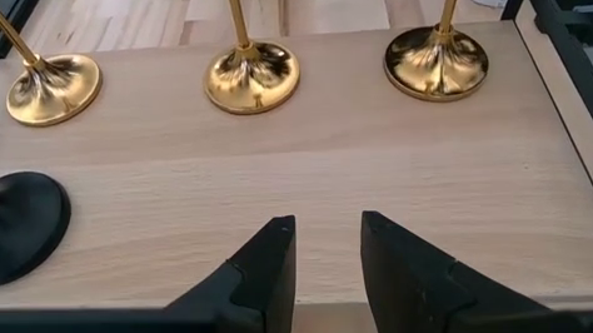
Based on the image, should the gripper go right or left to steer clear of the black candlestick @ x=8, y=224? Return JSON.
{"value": "right"}
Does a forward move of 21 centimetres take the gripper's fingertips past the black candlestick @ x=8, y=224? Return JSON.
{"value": true}
